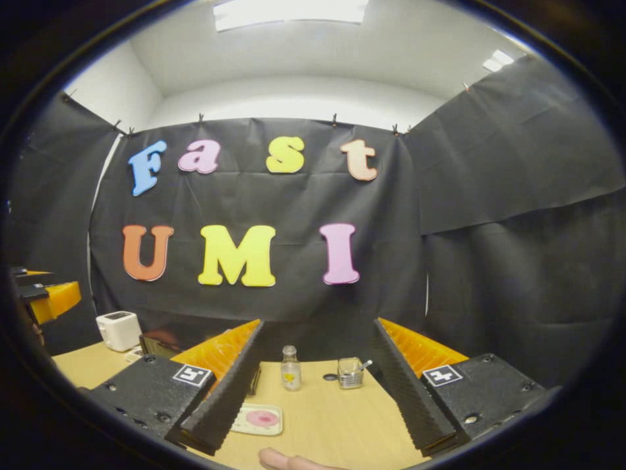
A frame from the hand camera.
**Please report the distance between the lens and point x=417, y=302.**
around 95.9cm

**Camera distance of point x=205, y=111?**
around 106.3cm

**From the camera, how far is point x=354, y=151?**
around 116.3cm

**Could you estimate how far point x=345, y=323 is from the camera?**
around 96.7cm

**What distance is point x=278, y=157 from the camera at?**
around 109.9cm

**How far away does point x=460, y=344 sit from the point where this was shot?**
around 64.5cm

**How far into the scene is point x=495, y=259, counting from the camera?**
around 58.5cm

